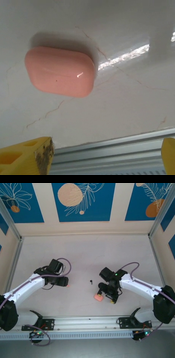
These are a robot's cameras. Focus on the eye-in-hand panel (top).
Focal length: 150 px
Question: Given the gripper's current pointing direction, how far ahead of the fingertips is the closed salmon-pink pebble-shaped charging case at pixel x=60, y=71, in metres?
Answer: 0.046 m forward.

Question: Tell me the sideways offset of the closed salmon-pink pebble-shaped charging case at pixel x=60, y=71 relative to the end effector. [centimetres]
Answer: About 3.9 cm left.

